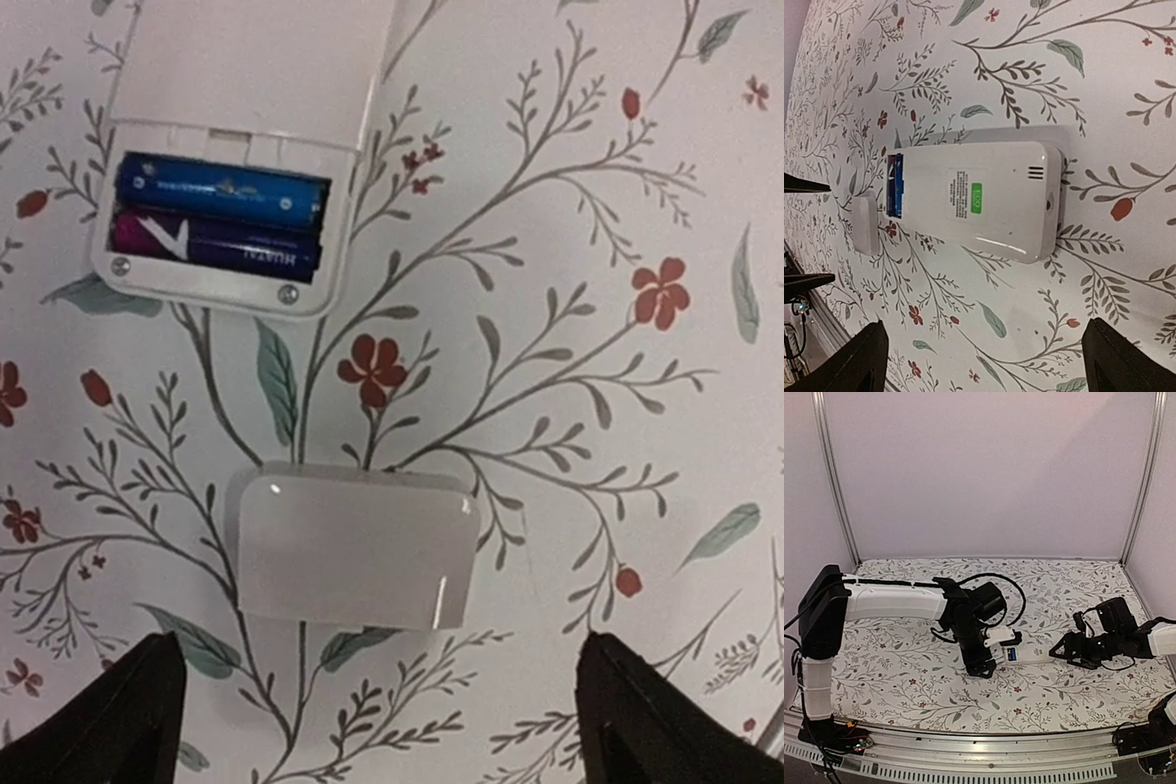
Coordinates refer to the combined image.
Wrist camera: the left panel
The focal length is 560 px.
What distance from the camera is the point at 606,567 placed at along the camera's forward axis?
0.138 meters

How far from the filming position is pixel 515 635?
0.457 feet

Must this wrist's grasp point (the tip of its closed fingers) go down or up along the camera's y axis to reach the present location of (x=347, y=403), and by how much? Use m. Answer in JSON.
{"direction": "up", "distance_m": 0.049}

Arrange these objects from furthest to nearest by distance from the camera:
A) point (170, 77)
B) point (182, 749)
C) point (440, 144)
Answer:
point (182, 749), point (440, 144), point (170, 77)

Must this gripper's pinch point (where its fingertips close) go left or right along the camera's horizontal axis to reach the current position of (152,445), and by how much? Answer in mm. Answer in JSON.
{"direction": "left", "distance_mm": 55}

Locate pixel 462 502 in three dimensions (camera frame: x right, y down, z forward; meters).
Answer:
(0.016, 0.025, 0.122)

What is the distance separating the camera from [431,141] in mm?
116

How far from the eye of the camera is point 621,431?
0.430 ft

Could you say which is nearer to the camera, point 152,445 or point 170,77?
point 170,77

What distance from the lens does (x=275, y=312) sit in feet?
0.360

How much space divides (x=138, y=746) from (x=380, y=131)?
0.131 m

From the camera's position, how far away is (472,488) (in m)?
0.131

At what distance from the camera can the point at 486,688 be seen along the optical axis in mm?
142

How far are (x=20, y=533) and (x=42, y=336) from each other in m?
0.055

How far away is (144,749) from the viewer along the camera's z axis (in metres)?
0.077

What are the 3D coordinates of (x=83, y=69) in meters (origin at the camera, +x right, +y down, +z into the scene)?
(-0.075, -0.079, 0.107)

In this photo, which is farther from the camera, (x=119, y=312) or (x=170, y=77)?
(x=119, y=312)

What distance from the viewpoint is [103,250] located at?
0.102 meters

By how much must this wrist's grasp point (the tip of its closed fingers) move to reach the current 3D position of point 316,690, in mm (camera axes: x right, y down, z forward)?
(-19, 31, 45)

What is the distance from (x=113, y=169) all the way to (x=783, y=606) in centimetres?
22.9

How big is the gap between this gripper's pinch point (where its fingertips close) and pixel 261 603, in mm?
40

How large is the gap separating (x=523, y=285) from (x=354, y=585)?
0.258ft

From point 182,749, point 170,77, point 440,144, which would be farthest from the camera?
point 182,749

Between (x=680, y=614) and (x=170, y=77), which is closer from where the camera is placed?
(x=170, y=77)

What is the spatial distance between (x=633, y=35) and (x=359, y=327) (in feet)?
0.342

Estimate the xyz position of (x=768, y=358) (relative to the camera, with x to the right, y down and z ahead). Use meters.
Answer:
(0.105, -0.009, 0.131)

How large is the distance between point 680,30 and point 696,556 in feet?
0.480
